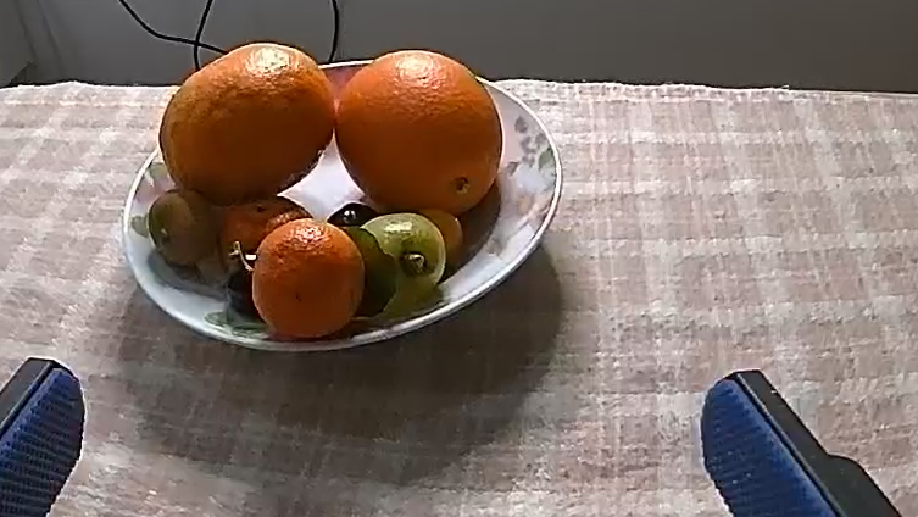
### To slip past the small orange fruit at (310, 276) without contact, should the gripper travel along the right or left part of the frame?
Right

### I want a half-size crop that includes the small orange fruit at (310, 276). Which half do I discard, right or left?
Right

